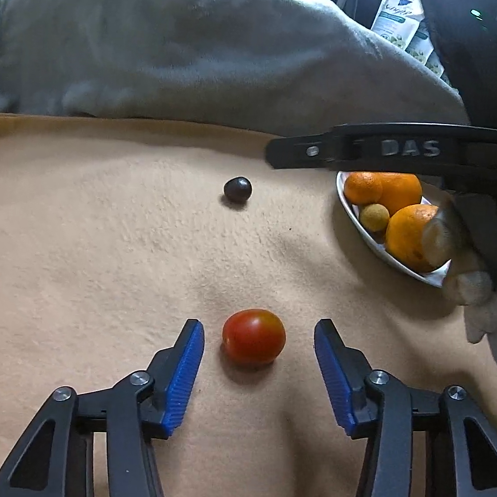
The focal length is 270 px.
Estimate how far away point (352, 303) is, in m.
0.195
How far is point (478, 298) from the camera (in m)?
0.110
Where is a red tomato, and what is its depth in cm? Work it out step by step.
Pixel: (254, 335)
Endpoints: (222, 338), (285, 338)
Size in pixels = 285 - 222 = 63 px
Physical size ≈ 3.2 cm
Distance = focal length × physical size / size in pixels = 270 × 3.2 / 63 = 13.7 cm
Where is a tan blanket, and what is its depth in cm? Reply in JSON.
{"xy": [66, 247], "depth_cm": 14.9}
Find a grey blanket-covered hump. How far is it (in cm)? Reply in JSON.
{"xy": [113, 42], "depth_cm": 17.6}
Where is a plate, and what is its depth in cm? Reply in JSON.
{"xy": [434, 279], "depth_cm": 21.2}
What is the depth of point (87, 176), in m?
0.193
